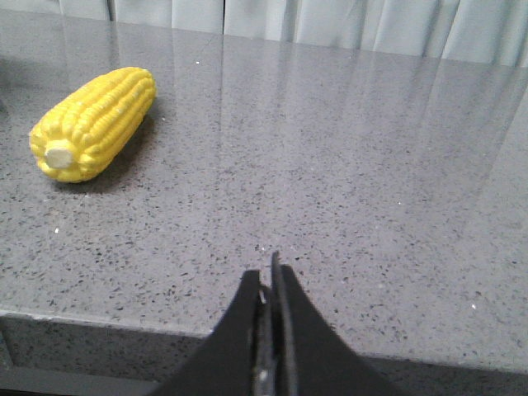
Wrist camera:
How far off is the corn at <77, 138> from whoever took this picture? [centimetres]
It's roughly 24.9 centimetres from the lens.
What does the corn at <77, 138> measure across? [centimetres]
It measures about 5.0 centimetres.
